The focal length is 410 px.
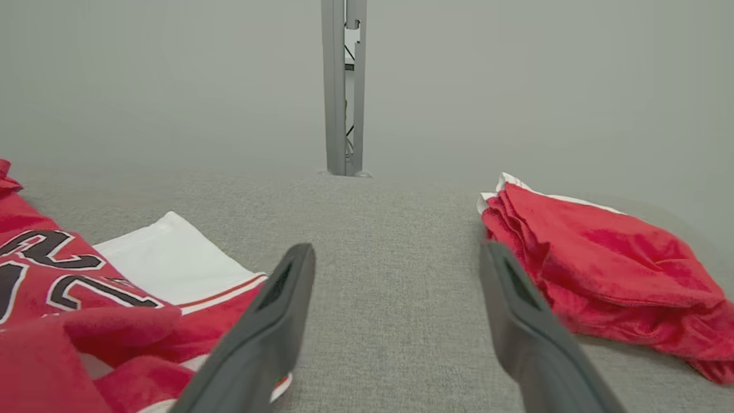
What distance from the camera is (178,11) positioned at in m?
0.684

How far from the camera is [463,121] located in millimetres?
739

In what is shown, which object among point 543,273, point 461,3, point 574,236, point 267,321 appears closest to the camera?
point 267,321

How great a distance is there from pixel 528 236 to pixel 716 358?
0.416ft

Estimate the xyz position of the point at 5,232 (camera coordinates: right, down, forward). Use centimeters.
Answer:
(-26.4, 1.9, 30.8)

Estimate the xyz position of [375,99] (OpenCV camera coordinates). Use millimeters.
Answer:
(14, -190, 736)

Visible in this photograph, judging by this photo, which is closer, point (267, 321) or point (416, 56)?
point (267, 321)

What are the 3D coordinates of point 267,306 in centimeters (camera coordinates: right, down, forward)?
(-2.1, 2.1, 8.7)

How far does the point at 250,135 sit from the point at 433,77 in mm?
346

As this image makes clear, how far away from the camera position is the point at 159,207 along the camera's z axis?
1.250 feet

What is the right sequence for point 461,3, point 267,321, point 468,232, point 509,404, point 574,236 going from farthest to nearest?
point 461,3, point 468,232, point 574,236, point 509,404, point 267,321

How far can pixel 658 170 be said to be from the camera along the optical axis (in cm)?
74.5

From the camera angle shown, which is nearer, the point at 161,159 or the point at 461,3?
the point at 461,3

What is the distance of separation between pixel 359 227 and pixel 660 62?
2.109 ft

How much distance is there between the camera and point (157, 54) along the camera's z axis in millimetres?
716

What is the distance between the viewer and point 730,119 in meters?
0.691

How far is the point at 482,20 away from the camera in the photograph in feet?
2.176

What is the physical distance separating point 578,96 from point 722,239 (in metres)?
0.465

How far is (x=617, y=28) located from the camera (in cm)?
64.8

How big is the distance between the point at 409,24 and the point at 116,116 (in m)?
0.547

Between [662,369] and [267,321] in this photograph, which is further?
[662,369]

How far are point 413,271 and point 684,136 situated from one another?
2.314ft

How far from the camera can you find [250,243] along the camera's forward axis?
1.074 ft
